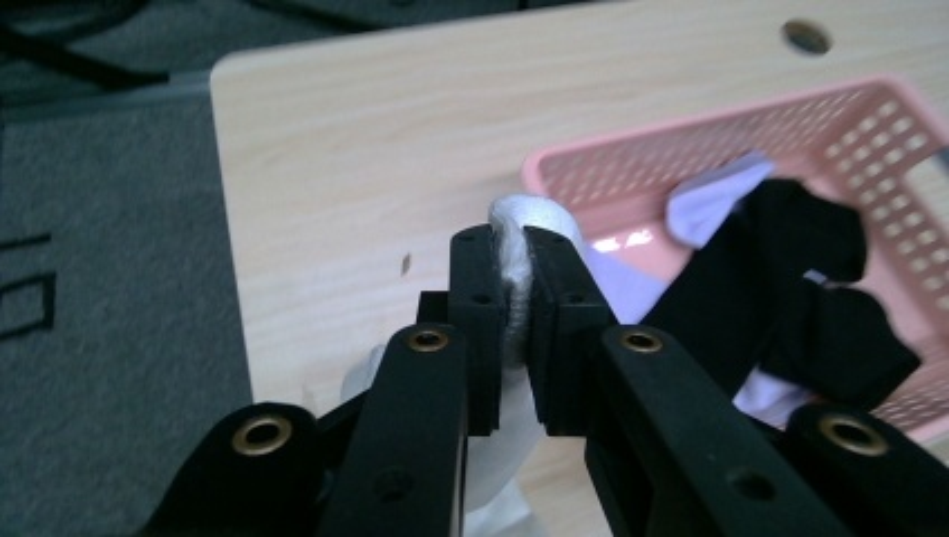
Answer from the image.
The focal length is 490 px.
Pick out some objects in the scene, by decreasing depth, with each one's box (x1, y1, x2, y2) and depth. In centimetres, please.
1. pink plastic basket: [524, 76, 949, 441]; 36.8 cm
2. black sock: [642, 179, 866, 396]; 32.9 cm
3. black sock: [761, 280, 920, 409]; 31.0 cm

